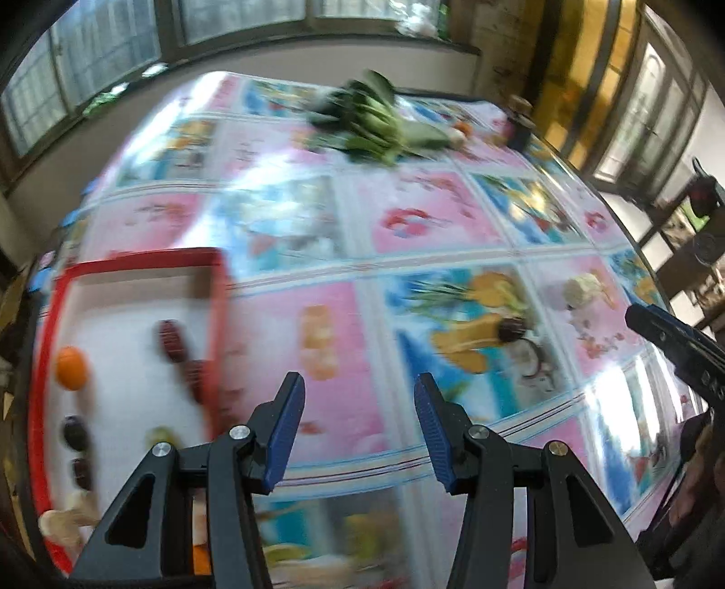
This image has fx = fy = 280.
depth gap point (207, 278) vs point (398, 459) = 5.3 centimetres
camera-to-point (252, 367) distance = 17.5 centimetres
point (553, 358) camera distance = 18.4 centimetres
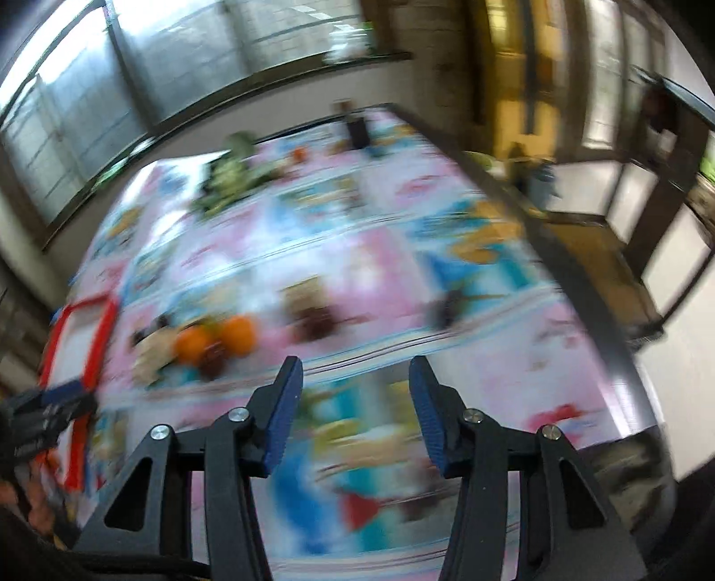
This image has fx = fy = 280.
depth gap point (340, 160) vs point (265, 434) = 34.3 centimetres
camera-to-point (236, 446) distance = 6.1 centimetres
point (240, 268) camera distance = 29.1 centimetres
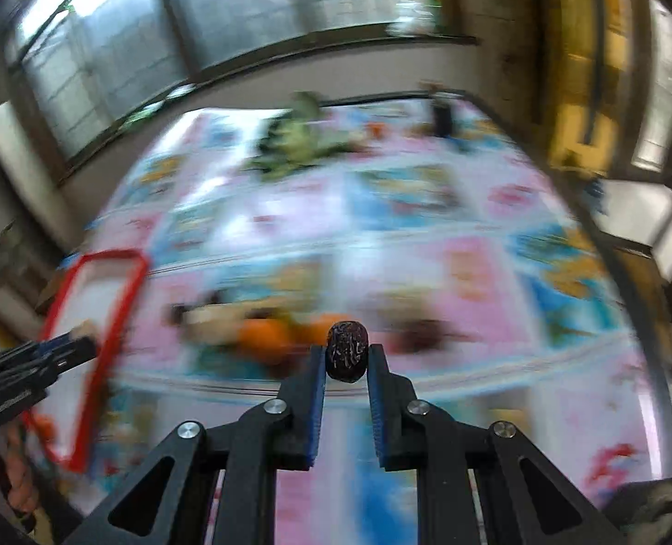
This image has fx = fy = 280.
depth gap point (421, 164) vs point (583, 234) = 13.9 centimetres
camera-to-point (247, 237) distance = 32.0 centimetres
point (356, 487) camera distance = 14.2 centimetres
